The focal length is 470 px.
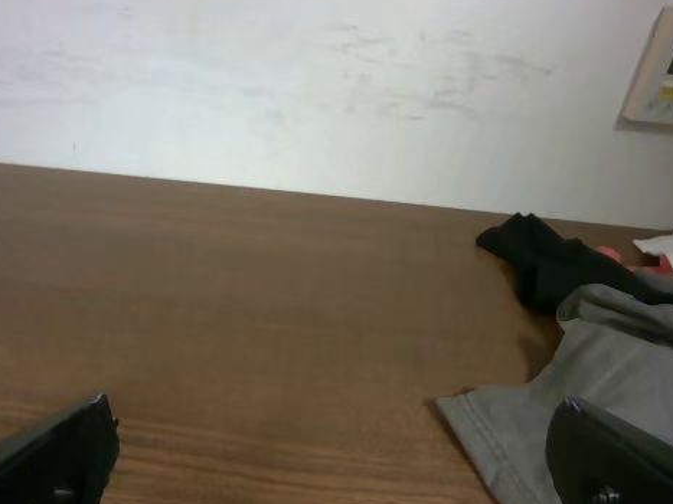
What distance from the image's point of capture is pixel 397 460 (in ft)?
0.93

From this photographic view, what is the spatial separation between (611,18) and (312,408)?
1.713 feet

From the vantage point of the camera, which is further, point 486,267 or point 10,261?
point 486,267

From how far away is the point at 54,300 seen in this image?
38.5 centimetres

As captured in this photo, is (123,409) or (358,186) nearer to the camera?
(123,409)

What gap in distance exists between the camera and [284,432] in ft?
0.96

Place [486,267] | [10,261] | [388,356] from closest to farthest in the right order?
[388,356] < [10,261] < [486,267]

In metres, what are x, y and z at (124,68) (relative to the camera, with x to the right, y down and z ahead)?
(-0.256, -0.222, 0.557)

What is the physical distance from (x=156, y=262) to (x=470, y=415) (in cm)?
31.3

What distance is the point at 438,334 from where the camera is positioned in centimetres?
39.4

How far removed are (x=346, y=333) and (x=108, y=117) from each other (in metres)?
0.43

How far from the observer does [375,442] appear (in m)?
0.29

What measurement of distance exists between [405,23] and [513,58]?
5.19 inches

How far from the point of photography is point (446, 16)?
52.0cm

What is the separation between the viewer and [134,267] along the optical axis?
44.0 cm

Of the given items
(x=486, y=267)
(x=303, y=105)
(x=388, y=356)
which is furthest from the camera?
(x=303, y=105)

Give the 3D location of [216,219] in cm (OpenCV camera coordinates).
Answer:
(-13.8, -3.7, 53.9)

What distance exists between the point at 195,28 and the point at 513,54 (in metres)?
0.37

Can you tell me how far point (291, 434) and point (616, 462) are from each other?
0.806 feet

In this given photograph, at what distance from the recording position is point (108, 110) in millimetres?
582

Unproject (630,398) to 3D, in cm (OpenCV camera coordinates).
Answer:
(18.7, 9.3, 29.7)

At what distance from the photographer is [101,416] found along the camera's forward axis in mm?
89
